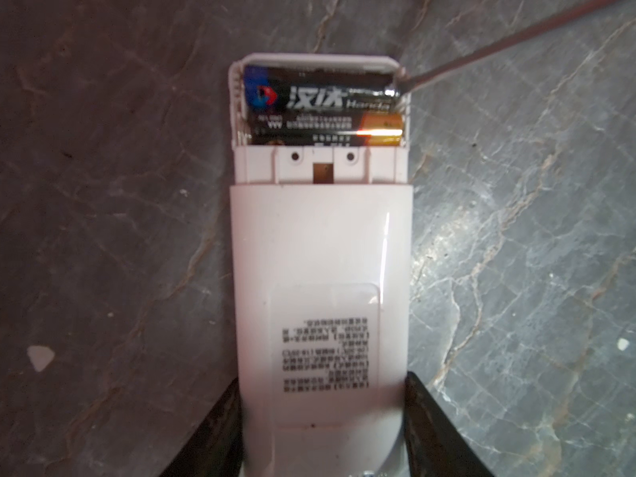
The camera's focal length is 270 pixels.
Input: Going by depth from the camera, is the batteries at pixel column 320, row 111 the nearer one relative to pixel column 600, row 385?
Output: yep
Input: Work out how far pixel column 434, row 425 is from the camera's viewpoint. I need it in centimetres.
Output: 7.0 cm
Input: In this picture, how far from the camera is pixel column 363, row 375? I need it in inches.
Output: 3.2 in
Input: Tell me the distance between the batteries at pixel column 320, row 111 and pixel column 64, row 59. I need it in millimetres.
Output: 80 mm
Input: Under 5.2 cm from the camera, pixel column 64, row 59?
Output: nope
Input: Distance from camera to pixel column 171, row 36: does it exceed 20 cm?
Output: nope
